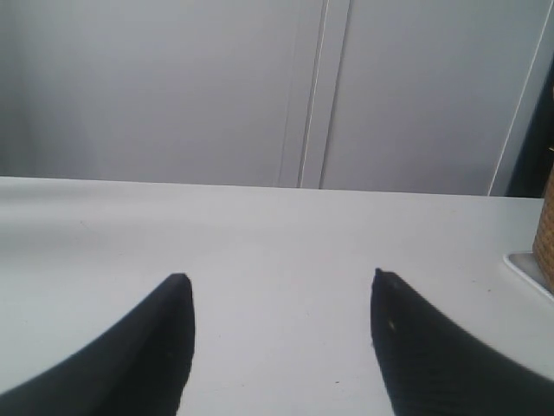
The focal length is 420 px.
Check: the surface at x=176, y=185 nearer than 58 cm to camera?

no

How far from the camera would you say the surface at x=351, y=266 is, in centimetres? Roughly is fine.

It's about 54 cm away.

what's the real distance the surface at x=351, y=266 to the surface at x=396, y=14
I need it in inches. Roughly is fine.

It comes to 28 in.

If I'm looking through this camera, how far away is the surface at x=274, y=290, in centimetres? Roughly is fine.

It's about 47 cm away.

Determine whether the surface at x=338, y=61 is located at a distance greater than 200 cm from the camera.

no

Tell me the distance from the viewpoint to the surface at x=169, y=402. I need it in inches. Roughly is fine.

I'd estimate 4 in.

